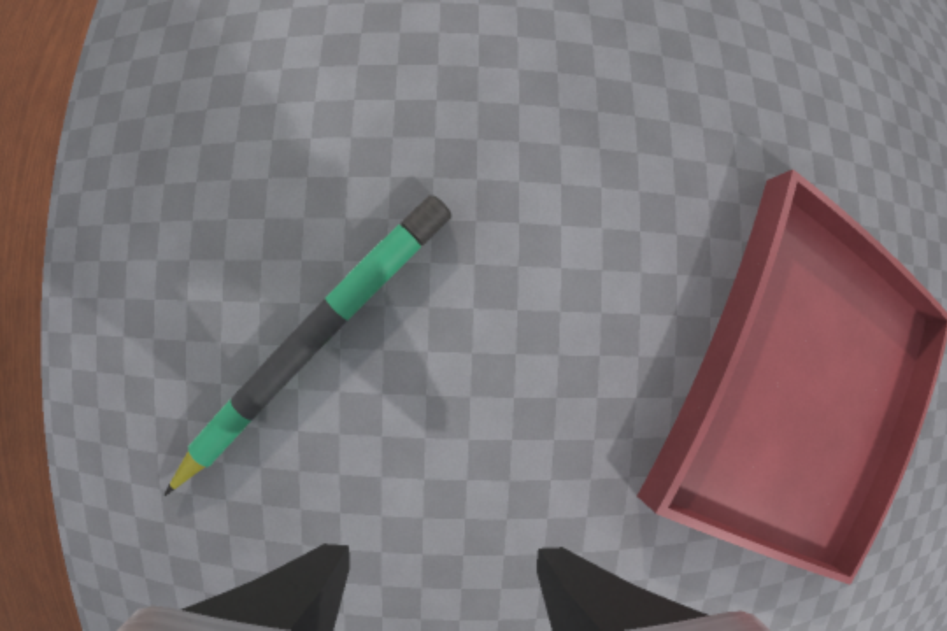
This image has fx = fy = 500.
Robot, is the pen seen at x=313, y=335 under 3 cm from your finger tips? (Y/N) N
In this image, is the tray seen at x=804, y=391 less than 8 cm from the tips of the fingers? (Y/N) N
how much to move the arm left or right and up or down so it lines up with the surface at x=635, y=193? You'd go 6.7 cm to the right and 10.8 cm up.
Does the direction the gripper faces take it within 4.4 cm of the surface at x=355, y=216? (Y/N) N
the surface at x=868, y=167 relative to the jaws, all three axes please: Should be 19.5 cm to the right, 13.4 cm up and 3.8 cm forward.
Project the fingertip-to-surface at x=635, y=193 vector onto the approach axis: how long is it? 3.8 cm along the approach axis.
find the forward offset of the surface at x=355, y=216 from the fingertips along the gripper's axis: Roughly 3.8 cm.
